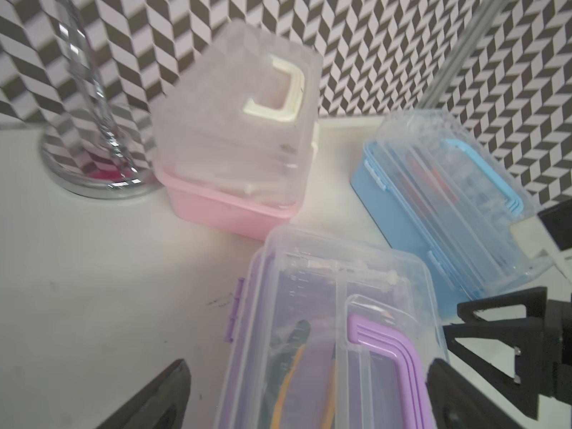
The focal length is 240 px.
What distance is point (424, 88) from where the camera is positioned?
2.071 ft

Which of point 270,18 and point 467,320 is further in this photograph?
point 270,18

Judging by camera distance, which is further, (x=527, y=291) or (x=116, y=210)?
(x=116, y=210)

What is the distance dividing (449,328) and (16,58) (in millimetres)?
544

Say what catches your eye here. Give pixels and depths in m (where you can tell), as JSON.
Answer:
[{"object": "purple toolbox", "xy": [335, 349]}, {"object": "pink toolbox", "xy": [231, 200], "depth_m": 0.258}]

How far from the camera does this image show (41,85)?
1.065ft

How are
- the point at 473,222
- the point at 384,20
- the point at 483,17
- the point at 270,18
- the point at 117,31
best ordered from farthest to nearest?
the point at 483,17, the point at 384,20, the point at 270,18, the point at 117,31, the point at 473,222

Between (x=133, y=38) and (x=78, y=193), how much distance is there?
0.660ft

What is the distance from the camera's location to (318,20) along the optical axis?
16.03 inches

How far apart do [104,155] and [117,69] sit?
0.122 metres

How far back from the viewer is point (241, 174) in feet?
0.793

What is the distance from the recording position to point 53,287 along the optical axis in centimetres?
23.6

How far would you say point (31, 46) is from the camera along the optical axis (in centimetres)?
29.8

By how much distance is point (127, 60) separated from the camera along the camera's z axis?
0.342 metres

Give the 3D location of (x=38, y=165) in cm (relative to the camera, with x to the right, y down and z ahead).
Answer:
(-30.6, -5.6, 30.8)

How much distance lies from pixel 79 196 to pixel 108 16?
20.6cm

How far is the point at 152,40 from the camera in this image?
33.7 centimetres

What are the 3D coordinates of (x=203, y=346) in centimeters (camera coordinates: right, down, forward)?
(-8.1, 12.4, 23.7)
